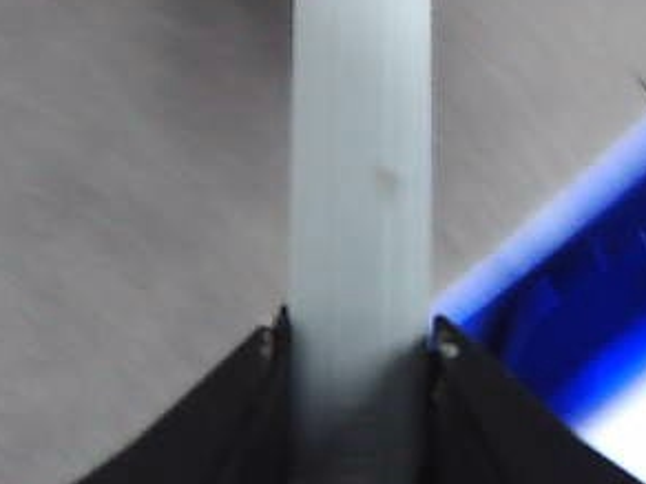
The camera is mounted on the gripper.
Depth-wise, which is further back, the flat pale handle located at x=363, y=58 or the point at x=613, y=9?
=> The point at x=613, y=9.
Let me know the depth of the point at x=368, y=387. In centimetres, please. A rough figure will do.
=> 12 centimetres.
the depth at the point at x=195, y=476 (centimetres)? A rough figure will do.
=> 9 centimetres.
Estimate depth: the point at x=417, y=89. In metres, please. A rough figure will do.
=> 0.12 metres.
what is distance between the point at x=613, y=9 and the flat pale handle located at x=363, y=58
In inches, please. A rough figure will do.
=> 7 inches.
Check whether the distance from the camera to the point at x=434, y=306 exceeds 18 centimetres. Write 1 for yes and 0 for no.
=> 1
